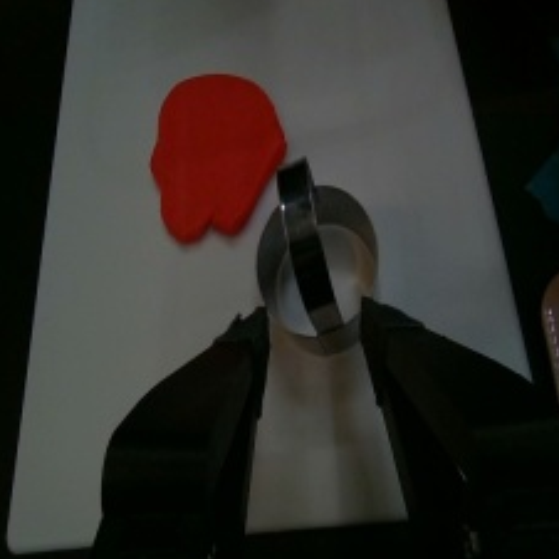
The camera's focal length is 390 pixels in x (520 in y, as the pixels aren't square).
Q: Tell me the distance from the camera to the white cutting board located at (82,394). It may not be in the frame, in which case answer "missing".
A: 223 mm.
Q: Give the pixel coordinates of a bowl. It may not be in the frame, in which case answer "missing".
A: missing
